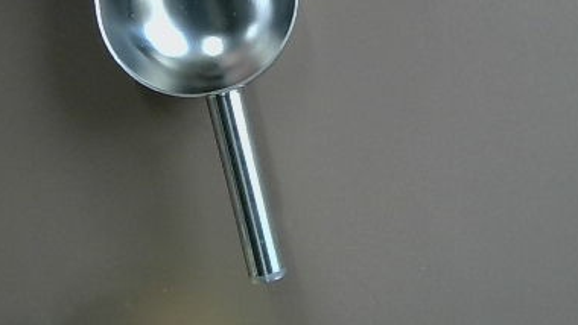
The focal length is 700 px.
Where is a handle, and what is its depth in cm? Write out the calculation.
Position in the image: (233, 132)
Edges: (223, 93), (269, 282)
Size in pixels = sqrt((269 - 223)^2 + (282 - 93)^2) = 195 px
Actual size ≈ 9.4 cm
Distance = focal length * actual size / size in pixels = 700 * 9.4 / 195 = 33.7 cm
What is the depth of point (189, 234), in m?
0.398
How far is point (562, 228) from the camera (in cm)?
39.9
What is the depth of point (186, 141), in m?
0.388
